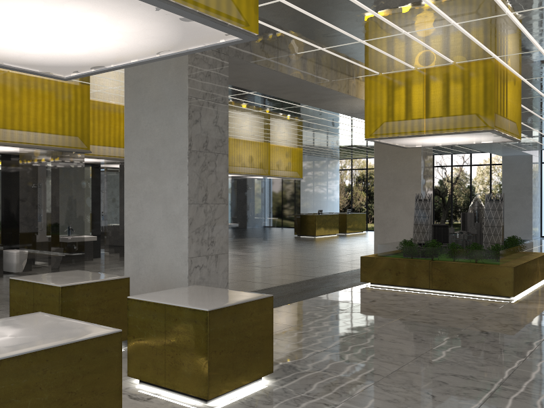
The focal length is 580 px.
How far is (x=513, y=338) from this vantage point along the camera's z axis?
1176 centimetres

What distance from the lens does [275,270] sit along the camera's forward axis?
21.0 metres

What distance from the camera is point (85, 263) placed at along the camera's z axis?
21034 millimetres

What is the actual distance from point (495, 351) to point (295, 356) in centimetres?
337

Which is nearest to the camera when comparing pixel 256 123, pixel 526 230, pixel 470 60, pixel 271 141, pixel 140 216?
pixel 140 216

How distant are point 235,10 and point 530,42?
1063 centimetres

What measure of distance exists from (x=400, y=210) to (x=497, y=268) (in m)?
6.98

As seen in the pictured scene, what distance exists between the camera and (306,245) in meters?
33.3

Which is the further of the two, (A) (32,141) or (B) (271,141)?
(B) (271,141)

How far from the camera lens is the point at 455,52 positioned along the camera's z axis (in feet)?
49.7

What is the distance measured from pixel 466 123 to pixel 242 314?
10.8m

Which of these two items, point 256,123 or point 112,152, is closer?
point 112,152

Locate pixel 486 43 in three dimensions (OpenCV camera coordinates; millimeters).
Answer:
(4523, -3531, 14483)

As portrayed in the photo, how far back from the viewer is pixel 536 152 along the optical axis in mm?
43653

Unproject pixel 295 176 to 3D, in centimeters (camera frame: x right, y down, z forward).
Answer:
(143, -181, 3962)

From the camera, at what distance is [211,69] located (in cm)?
1135

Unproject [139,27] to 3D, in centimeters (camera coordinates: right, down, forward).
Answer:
(-127, -176, 559)

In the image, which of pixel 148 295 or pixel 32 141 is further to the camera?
pixel 32 141

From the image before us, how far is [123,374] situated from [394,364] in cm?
407

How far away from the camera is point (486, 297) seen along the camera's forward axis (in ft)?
54.8

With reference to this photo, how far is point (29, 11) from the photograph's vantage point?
4840mm

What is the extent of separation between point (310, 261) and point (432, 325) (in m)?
11.7

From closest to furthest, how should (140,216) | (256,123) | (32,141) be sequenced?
(140,216) → (32,141) → (256,123)
